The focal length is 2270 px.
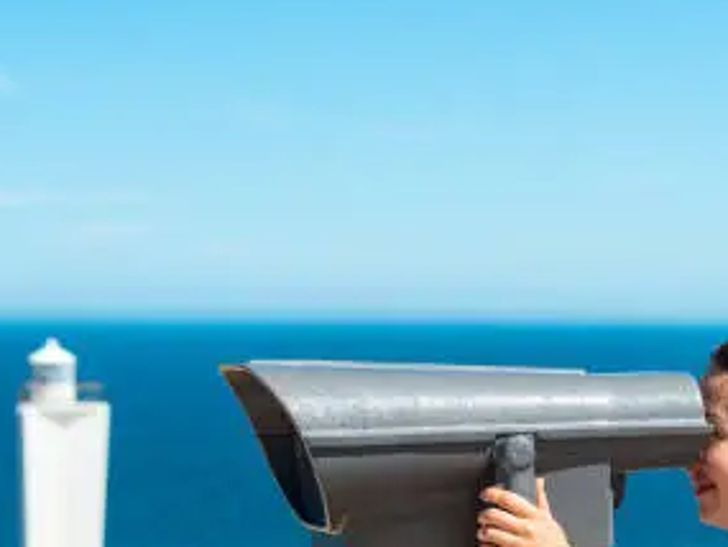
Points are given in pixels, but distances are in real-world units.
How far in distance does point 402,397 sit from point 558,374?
0.57 ft

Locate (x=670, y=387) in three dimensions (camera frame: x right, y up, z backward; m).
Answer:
(0.29, -0.11, -2.16)

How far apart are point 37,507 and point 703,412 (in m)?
14.9

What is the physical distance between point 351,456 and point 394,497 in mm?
62

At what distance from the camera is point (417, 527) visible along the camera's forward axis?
206 cm

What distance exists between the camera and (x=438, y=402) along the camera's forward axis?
204cm

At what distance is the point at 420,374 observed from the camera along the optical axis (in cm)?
206

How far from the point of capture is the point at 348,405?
202 cm

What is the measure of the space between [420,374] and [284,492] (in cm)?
27

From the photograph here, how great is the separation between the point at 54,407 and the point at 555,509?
14.7 m

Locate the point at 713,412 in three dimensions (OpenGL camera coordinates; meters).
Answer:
(0.36, -0.14, -2.31)

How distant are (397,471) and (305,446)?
9 cm

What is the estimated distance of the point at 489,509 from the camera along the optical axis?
205 centimetres

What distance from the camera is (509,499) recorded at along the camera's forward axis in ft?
6.67

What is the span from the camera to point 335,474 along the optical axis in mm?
2019

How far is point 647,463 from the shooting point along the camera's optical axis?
7.11 feet

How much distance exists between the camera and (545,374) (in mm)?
2112

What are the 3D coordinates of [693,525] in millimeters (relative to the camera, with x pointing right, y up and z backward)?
(8585, -6561, -58769)
